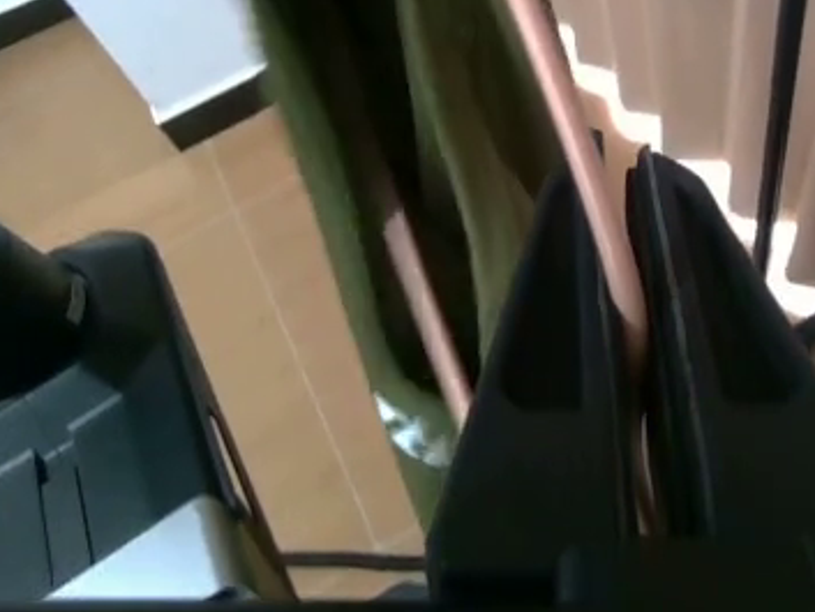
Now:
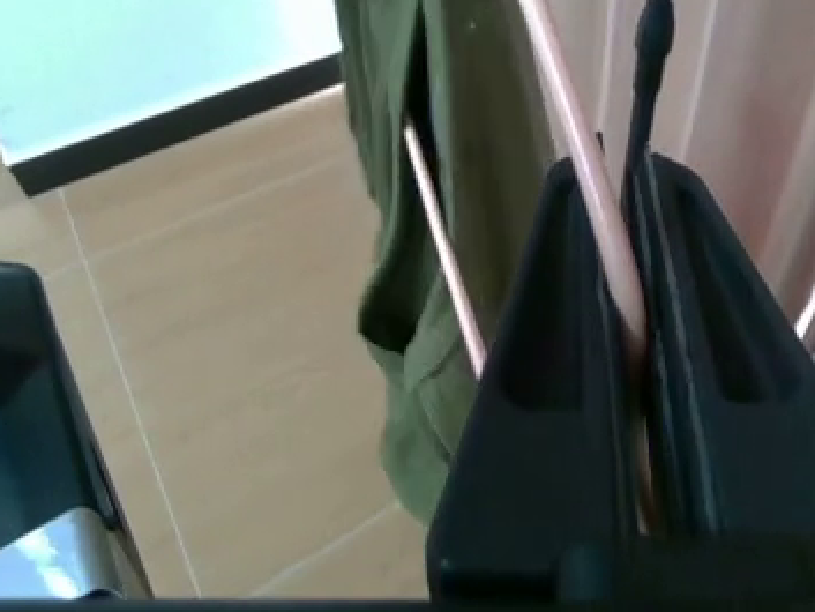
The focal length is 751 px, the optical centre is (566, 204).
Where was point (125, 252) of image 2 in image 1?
[270, 199]
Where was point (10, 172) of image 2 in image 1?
[161, 129]
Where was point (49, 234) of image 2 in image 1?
[202, 185]
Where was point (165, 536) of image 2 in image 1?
[331, 469]
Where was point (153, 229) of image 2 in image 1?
[292, 175]
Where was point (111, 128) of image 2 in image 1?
[244, 79]
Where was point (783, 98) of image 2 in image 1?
out of view
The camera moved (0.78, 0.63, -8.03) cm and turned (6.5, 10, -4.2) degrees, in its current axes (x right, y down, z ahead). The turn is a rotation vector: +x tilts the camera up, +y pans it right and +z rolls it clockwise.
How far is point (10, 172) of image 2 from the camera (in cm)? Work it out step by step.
Match in image 1: (161, 129)
Lens distortion: too large to triangulate
Depth ~ 163.9 cm
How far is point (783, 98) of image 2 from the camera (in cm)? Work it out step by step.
Match in image 1: out of view, so can't triangulate
Depth ~ 74.4 cm
